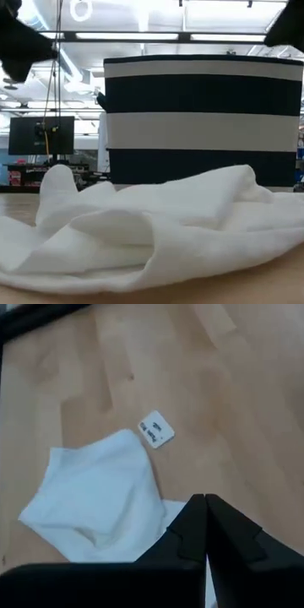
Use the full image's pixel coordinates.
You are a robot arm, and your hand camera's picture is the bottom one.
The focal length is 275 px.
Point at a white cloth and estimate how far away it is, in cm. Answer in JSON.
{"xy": [96, 494], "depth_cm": 31.6}
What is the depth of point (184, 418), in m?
0.371
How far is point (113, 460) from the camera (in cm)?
33.8
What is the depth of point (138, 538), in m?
0.292
